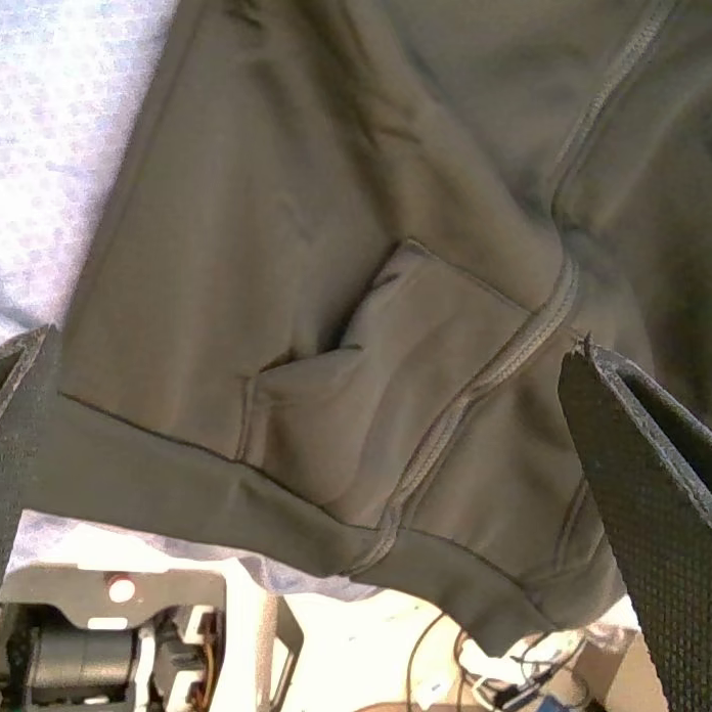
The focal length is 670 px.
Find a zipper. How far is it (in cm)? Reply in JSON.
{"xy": [542, 323], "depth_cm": 36.4}
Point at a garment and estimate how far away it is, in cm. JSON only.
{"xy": [425, 197], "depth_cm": 33.6}
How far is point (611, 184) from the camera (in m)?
0.37
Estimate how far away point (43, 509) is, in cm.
31.6
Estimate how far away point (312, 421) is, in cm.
34.4
